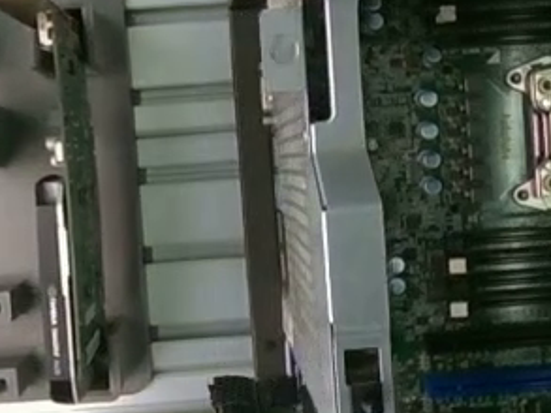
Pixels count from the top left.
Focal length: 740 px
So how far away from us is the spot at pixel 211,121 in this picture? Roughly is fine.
37 centimetres
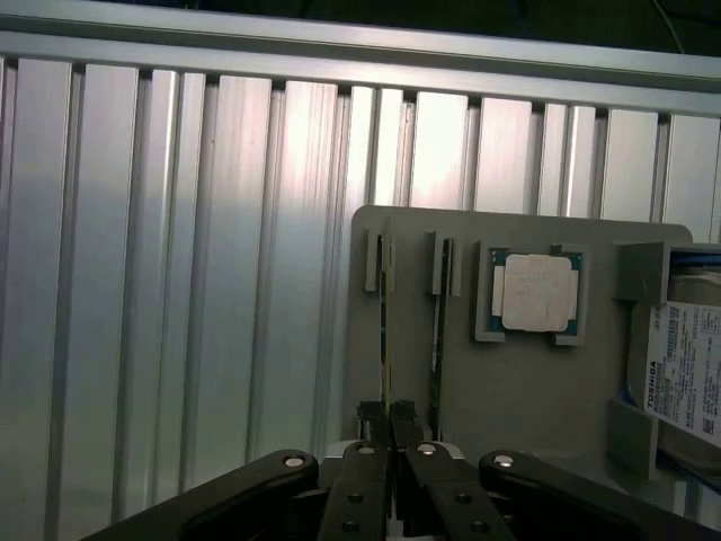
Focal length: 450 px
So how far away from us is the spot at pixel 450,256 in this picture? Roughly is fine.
24 centimetres
